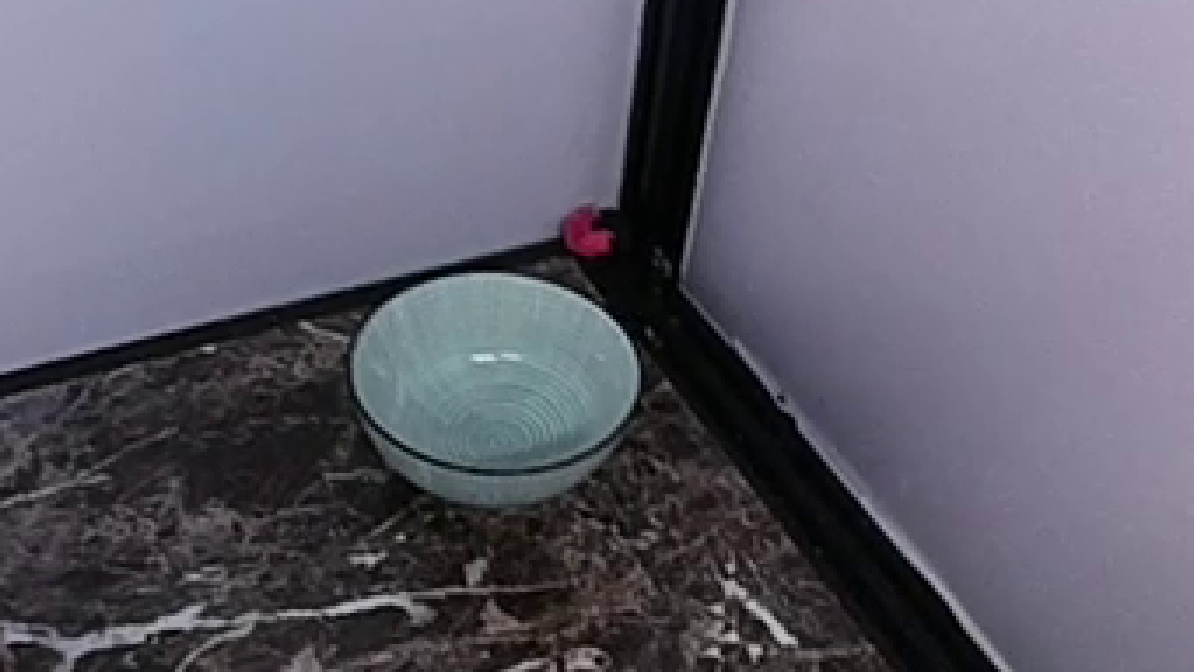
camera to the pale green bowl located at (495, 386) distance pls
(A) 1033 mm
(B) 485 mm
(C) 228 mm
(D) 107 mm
B
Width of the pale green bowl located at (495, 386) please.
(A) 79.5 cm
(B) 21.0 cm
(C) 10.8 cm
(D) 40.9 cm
C
